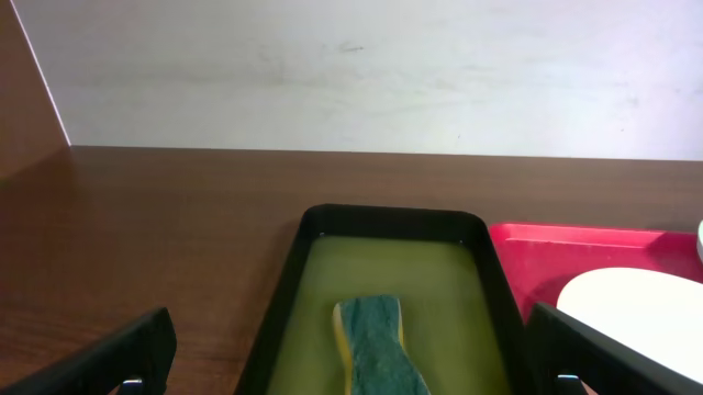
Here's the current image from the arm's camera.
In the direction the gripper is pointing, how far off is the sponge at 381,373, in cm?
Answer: 8.5 centimetres.
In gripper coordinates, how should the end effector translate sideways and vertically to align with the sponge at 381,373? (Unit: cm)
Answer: It's 1.9 centimetres to the right and 13.0 centimetres down in the gripper's frame.
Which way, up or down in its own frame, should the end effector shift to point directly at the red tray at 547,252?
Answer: Move down.
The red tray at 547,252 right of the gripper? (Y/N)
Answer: Y
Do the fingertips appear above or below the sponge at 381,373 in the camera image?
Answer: The fingertips appear above the sponge at 381,373 in the camera image.
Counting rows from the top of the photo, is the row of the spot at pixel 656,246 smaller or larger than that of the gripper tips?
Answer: The row number is smaller for the spot at pixel 656,246.
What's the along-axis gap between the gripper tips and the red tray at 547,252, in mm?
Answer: 247 millimetres from the fingertips.
